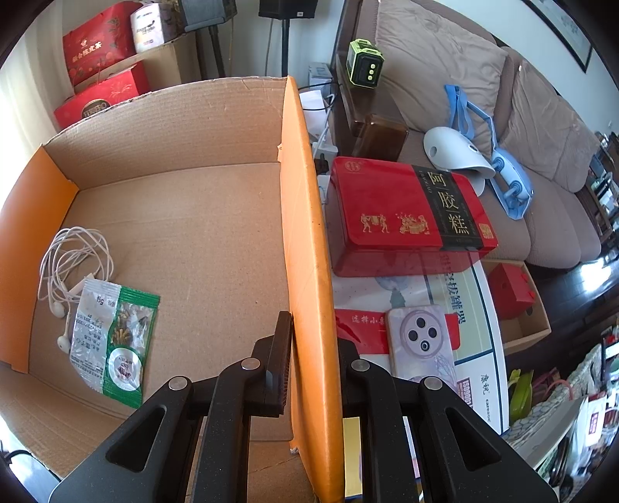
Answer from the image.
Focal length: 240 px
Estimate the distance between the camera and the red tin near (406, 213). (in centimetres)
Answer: It's roughly 22.0 centimeters from the lens.
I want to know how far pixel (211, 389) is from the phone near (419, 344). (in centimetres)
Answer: About 22.1 centimeters.
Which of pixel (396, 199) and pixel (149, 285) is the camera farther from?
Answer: Pixel (396, 199) is farther.
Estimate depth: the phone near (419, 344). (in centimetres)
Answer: Maybe 21.9 centimeters.
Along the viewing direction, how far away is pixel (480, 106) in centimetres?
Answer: It's roughly 52.9 centimeters from the lens.
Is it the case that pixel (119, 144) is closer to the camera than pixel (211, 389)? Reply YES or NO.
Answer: NO
